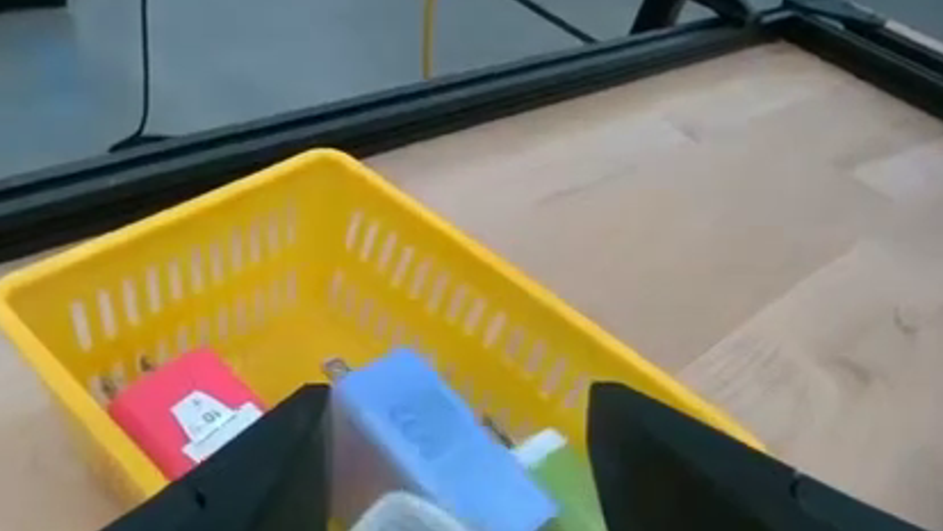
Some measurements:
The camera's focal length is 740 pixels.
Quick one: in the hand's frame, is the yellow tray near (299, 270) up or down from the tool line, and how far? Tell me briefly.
The gripper should go 2.4 cm down.
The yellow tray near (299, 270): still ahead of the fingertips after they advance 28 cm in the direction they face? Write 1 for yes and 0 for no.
0
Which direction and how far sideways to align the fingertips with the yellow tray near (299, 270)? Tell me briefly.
4.0 cm left or so.
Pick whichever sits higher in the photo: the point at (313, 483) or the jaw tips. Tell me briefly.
In the photo, the jaw tips appear higher than the point at (313, 483).
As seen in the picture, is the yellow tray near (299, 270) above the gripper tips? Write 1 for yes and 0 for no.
1.
